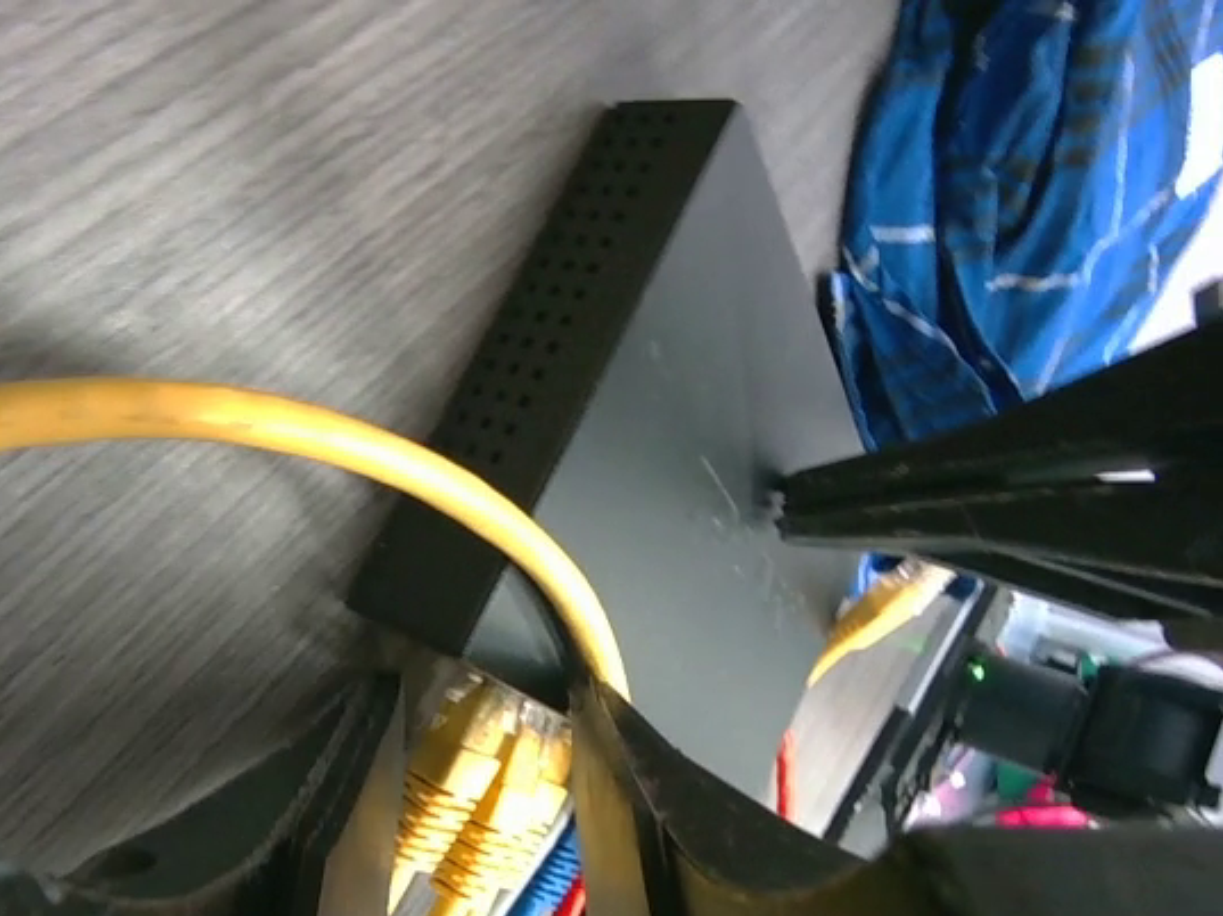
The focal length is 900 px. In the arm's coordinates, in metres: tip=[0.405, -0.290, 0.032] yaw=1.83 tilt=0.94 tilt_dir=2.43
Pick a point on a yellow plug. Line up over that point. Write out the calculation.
Yellow plug: pixel (912, 586)
Where the gripper would land: (480, 661)
Offset right in the image: about 0.149 m
Offset up in the image: about -0.031 m (measured in the arm's xy plane; from this camera angle, the point appears above the landing spot)
Image right, in the arm's axes = (cos(yaw), sin(yaw)) = (cos(1.83), sin(1.83)) = (-0.256, 0.967)
Image up, in the arm's axes = (-sin(yaw), cos(yaw)) = (-0.967, -0.256)
Move = offset right * image right + offset up * image up = 0.149 * (-0.256, 0.967) + (-0.031) * (-0.967, -0.256) = (-0.008, 0.152) m
Goal = tip + move = (0.405, -0.290) + (-0.008, 0.152) = (0.397, -0.138) m
Length of the move = sqrt((-0.008)^2 + 0.152^2) = 0.152 m
Lined up already (within 0.02 m)? 0.152 >= 0.02, so no
